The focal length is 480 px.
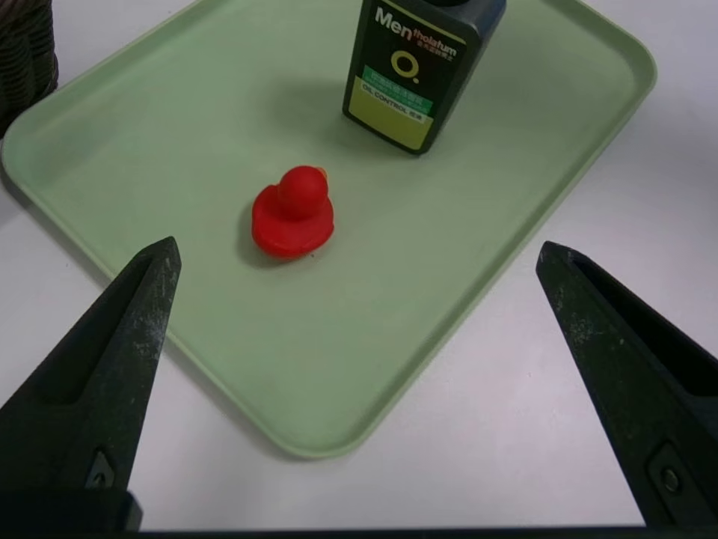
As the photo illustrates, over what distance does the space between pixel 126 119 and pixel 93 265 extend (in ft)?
0.32

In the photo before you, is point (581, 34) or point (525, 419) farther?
point (581, 34)

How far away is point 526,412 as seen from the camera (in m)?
0.26

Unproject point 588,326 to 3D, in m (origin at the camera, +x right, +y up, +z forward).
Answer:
(0.046, -0.011, 0.101)

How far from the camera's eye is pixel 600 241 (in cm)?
31.2

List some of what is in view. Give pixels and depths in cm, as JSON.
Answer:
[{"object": "bottle", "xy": [417, 70], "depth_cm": 25.2}, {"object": "duck", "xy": [292, 212], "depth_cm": 25.3}]

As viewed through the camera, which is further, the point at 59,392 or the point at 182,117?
the point at 182,117

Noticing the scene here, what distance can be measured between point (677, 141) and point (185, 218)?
0.34 meters

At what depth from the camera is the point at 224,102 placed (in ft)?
1.00

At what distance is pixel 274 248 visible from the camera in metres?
0.25

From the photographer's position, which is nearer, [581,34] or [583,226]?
[583,226]

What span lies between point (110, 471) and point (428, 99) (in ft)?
0.79

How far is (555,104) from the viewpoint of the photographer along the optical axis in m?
0.35

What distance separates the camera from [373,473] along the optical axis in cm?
23.9

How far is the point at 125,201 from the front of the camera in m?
0.27

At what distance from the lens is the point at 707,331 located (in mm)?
299

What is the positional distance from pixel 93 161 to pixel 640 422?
0.29 meters

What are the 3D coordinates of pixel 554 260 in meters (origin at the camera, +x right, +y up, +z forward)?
(0.045, 0.002, 0.114)
